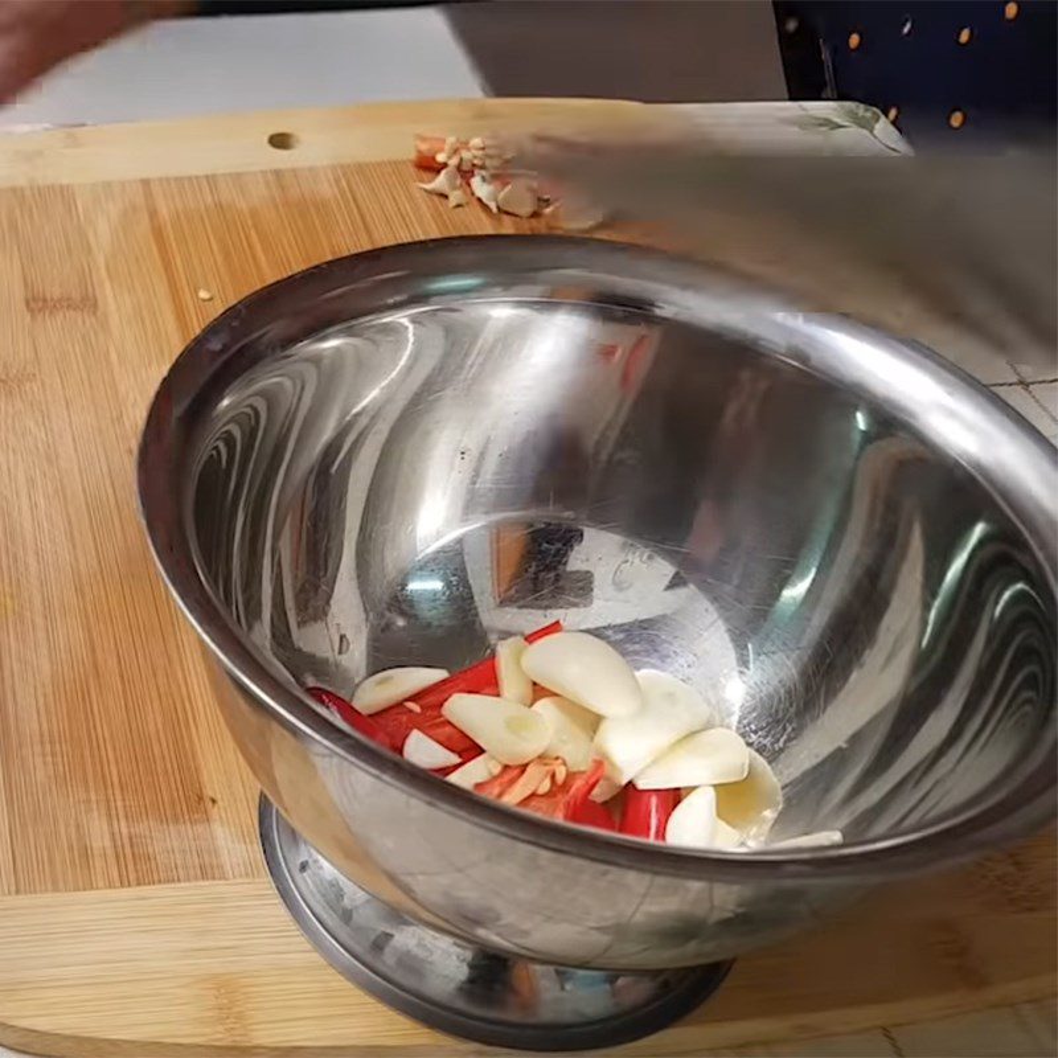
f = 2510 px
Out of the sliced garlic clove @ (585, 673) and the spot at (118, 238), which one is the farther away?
the spot at (118, 238)

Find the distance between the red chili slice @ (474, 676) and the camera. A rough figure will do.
57 cm

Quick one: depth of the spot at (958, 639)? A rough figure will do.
56 cm

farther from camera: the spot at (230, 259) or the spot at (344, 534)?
the spot at (230, 259)

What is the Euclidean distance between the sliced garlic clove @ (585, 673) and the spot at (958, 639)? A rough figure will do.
8 cm

